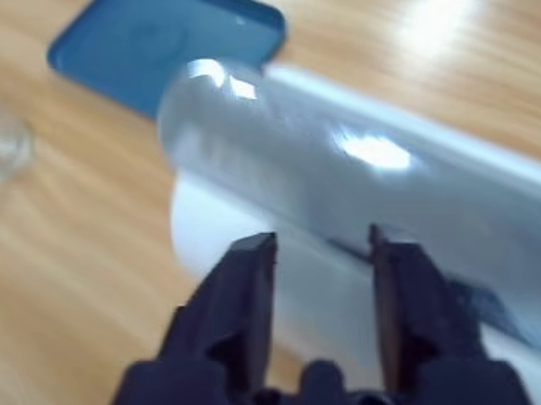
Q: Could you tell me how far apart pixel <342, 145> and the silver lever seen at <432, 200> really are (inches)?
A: around 1.3 inches
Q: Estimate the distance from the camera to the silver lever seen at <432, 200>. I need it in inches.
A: around 5.1 inches
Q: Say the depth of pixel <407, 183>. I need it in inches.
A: around 5.3 inches
